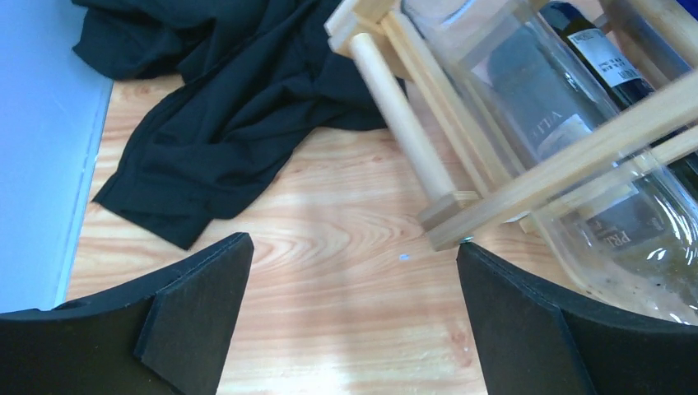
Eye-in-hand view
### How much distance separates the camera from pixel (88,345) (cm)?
6.0

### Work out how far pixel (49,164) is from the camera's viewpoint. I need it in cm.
33.1

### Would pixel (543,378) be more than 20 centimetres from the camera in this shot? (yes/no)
no

